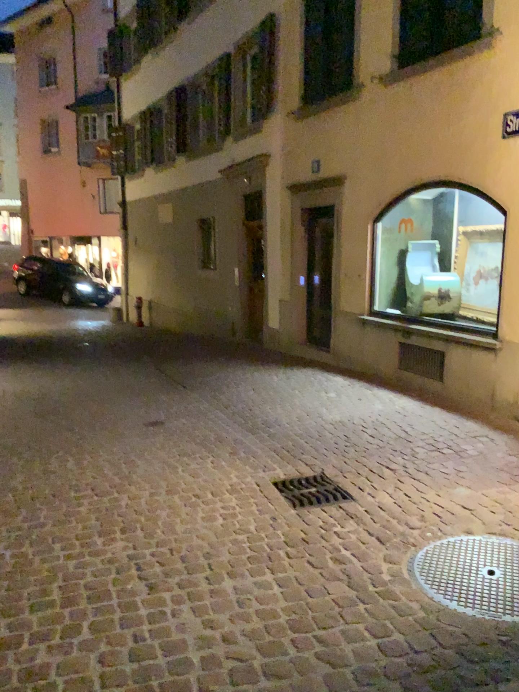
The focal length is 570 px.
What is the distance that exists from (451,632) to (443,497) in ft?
4.21

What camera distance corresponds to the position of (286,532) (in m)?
2.96

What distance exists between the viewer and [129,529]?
2.96 metres

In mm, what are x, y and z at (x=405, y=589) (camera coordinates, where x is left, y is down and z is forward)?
(-623, 1062, 2424)

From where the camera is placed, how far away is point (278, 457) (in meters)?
4.17

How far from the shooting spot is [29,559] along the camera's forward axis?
2.63 meters

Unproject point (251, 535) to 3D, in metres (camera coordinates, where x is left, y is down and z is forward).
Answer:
(0.04, 1.01, 2.93)

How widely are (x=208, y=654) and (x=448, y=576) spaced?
1.14 m

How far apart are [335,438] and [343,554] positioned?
1.83 metres

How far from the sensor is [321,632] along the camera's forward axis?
2137 millimetres

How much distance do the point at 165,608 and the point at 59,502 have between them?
1.30 metres

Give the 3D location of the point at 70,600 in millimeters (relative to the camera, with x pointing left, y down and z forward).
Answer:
(759, 1056, 2311)

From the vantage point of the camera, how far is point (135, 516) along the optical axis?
3.13 m

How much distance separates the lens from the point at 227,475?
381 cm

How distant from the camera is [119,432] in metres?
4.68

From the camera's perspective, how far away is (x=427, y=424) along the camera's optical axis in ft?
15.6
